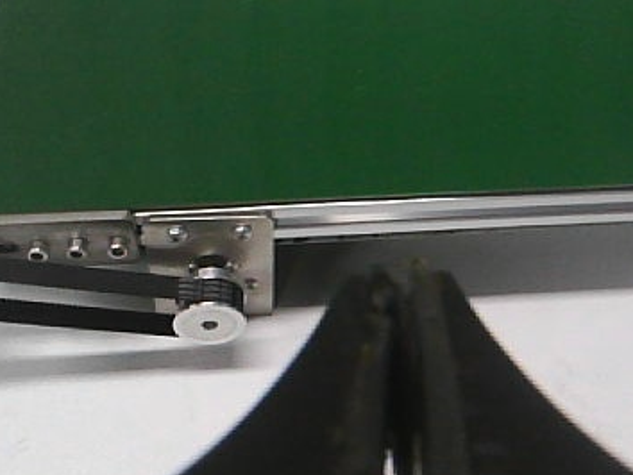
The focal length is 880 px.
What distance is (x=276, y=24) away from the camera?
41.7 cm

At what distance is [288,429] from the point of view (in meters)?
0.077

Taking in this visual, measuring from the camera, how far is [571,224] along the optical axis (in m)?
0.366

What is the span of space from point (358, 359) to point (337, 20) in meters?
0.351

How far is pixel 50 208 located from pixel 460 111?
172mm

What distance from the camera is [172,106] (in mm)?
380

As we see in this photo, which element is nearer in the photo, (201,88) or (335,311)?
(335,311)

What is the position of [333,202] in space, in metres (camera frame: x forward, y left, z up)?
(0.349, -0.007, 0.014)

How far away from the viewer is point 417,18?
421 millimetres

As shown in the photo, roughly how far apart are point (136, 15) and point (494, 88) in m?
0.172

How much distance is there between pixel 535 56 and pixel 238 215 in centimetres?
16.4

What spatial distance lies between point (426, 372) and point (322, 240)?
0.914 ft

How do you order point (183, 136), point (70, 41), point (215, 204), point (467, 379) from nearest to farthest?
point (467, 379) → point (215, 204) → point (183, 136) → point (70, 41)

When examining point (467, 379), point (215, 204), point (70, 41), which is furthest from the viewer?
point (70, 41)

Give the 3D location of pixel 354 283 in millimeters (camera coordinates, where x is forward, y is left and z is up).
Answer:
(109, -5, -6)

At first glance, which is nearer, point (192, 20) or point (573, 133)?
point (573, 133)

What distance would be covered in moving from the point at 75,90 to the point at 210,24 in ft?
0.233

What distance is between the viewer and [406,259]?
1.384 feet

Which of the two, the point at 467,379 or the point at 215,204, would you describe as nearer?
the point at 467,379

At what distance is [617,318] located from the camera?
40.1 centimetres

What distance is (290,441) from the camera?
0.243 ft

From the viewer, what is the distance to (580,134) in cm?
37.2

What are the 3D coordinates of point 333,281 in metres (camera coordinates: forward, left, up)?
(0.413, -0.008, -0.020)
